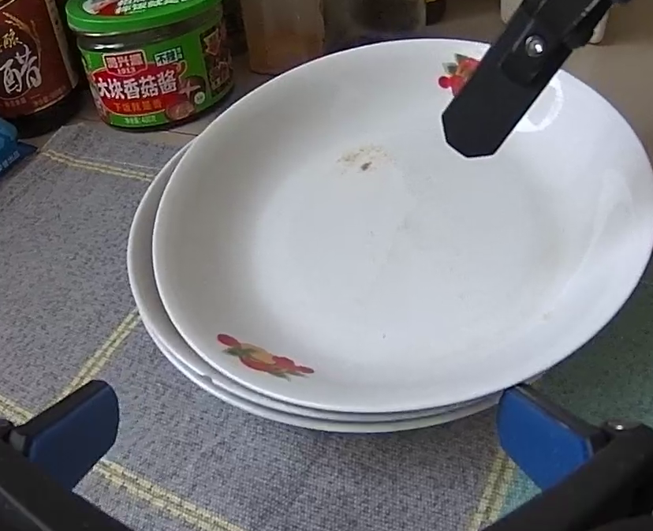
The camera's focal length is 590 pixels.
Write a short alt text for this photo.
Stack of white plates with floral decoration

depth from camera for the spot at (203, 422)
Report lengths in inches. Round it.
8

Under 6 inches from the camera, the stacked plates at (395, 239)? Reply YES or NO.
NO

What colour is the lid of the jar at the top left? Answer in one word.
Green

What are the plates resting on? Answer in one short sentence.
The plates are resting on a grey woven cloth with yellowish stripes.

